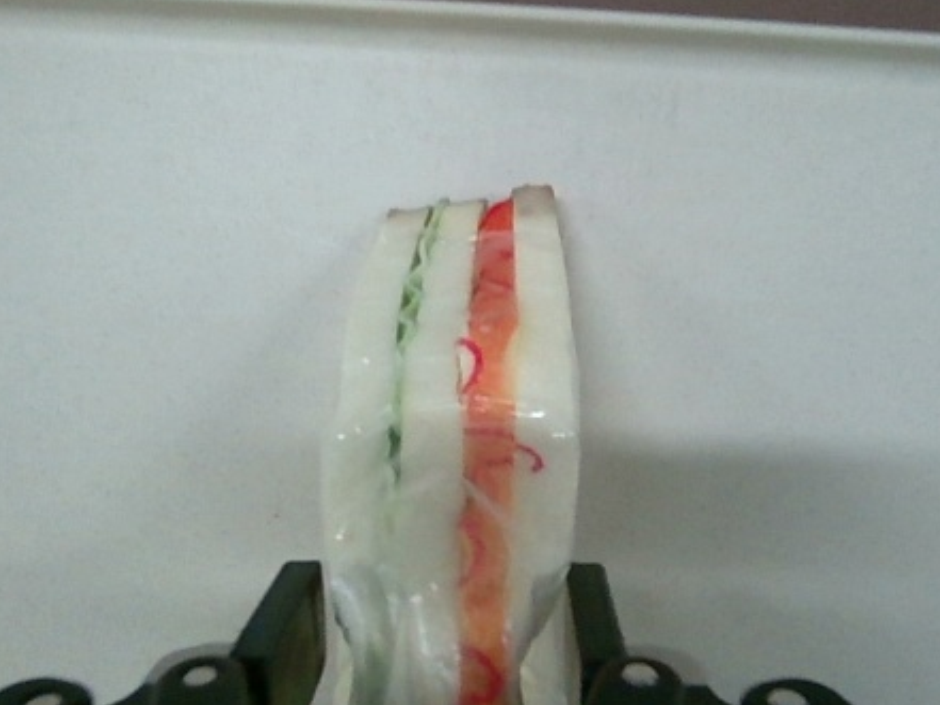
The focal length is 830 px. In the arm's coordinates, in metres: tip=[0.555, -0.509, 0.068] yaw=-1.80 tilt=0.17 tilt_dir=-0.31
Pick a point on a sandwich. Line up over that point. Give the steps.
Sandwich: pixel (461, 433)
Spot straight below the gripper: (447, 601)
Error right in the image ≈ 0.003 m
Error up in the image ≈ 0.035 m
Image right, in the arm's axes = (cos(yaw), sin(yaw)) = (cos(-1.80), sin(-1.80)) = (-0.227, -0.974)
Image up, in the arm's axes = (-sin(yaw), cos(yaw)) = (0.974, -0.227)
Move = error right × image right + error up × image up = 0.003 × (-0.227, -0.974) + 0.035 × (0.974, -0.227) = (0.033, -0.011) m
Goal = tip + move = (0.555, -0.509) + (0.033, -0.011) = (0.588, -0.520) m
Length of the move = √(0.033² + (-0.011)²) = 0.035 m
Lined up before the move (within 0.02 m)? 0.035 ≥ 0.02, so no
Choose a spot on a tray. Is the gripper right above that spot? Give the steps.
Tray: pixel (77, 241)
Spot straight below the gripper: (447, 601)
Error right in the image ≈ -0.102 m
Error up in the image ≈ 0.079 m
Image right, in the arm's axes = (cos(yaw), sin(yaw)) = (cos(-1.80), sin(-1.80)) = (-0.227, -0.974)
Image up, in the arm's axes = (-sin(yaw), cos(yaw)) = (0.974, -0.227)
Move = error right × image right + error up × image up = -0.102 × (-0.227, -0.974) + 0.079 × (0.974, -0.227) = (0.100, 0.081) m
Goal = tip + move = (0.555, -0.509) + (0.100, 0.081) = (0.655, -0.428) m
Length of the move = √(0.100² + 0.081²) = 0.129 m
Lined up (within 0.02 m)? 0.129 ≥ 0.02, so no
